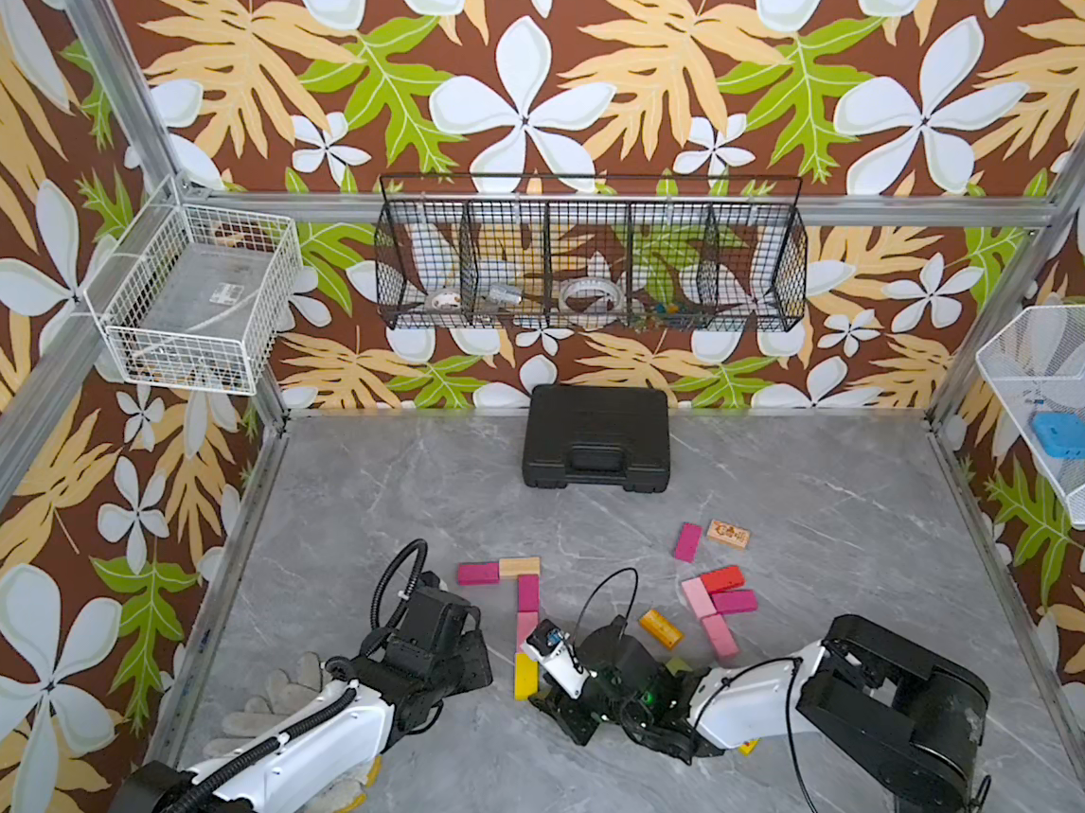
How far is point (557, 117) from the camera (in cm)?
86.5
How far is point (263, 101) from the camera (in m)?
0.856
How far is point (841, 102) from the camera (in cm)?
85.6
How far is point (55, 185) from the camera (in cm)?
73.3
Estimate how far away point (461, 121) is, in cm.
87.6
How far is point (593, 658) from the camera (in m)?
0.733
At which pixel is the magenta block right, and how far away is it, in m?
(724, 601), 1.026 m
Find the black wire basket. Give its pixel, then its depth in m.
(500, 250), 1.008 m
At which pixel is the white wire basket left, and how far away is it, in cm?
(186, 296), 86.4 cm
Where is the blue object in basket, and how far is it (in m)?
(1058, 435), 0.837 m
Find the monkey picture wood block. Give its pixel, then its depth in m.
(720, 531), 1.059 m
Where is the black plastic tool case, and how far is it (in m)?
(636, 419), 1.169 m
